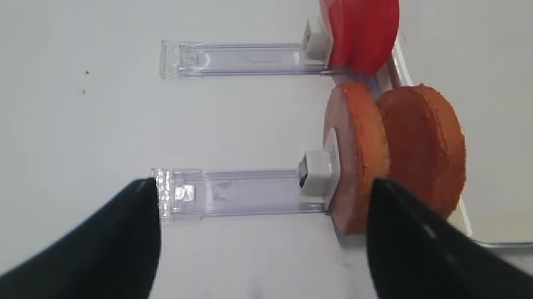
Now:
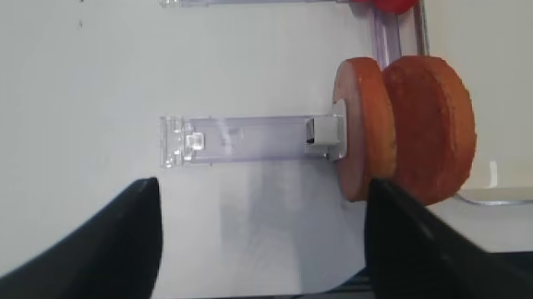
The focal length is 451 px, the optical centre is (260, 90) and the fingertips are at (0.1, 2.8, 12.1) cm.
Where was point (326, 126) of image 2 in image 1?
[319, 160]
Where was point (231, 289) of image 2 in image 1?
out of view
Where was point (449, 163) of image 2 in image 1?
[443, 163]
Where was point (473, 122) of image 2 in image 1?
[457, 123]
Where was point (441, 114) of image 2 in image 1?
[425, 119]
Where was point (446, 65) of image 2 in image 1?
[424, 86]
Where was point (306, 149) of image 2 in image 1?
[299, 197]
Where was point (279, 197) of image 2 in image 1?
[272, 247]
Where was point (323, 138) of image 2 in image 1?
[317, 171]
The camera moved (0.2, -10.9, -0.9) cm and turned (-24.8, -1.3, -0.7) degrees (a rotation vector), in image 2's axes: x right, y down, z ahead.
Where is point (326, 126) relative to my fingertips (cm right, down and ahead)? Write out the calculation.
In image 1: (319, 160)
Lens distortion: small
Without the rotation = (319, 160) rotated by (24.8, 1.3, 0.7) degrees = (332, -38)
Shift in y = -38 − 126 = -164 px
Pixels from centre = -38 − 90 = -128 px
Depth = (focal length × move down − pixels from centre × move ahead) ÷ shift = (451 × (-10.9) − (-128) × (-0.9)) ÷ (-164) = (-4915.9 − 115.2) ÷ (-164) = -5031.1 ÷ (-164) = 30.7 cm
Right of the camera = (x − centre x) × depth ÷ focal length = (326 − 260) × 30.7 ÷ 451 = 4.5 cm
Down from the camera = (y − centre y) × depth ÷ focal length = (126 − 90) × 30.7 ÷ 451 = 2.5 cm
From the fingertips = (right, down, depth) − fingertips = (4.5, 2.5, 30.7) − (0.1, 2.8, 12.1) = (4.4, -0.3, 18.6) cm
Between the fingers? no
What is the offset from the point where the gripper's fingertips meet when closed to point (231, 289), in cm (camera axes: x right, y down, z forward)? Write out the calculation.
In image 1: out of view, so can't triangulate
Depth by eye ≈ 32.3 cm
Right of the camera ≈ -2.1 cm
Down from the camera ≈ 14.1 cm
From the fingertips = (right, down, depth) − fingertips = (-2.1, 14.1, 32.3) − (0.1, 2.8, 12.1) = (-2.2, 11.3, 20.2) cm
Between the fingers? no
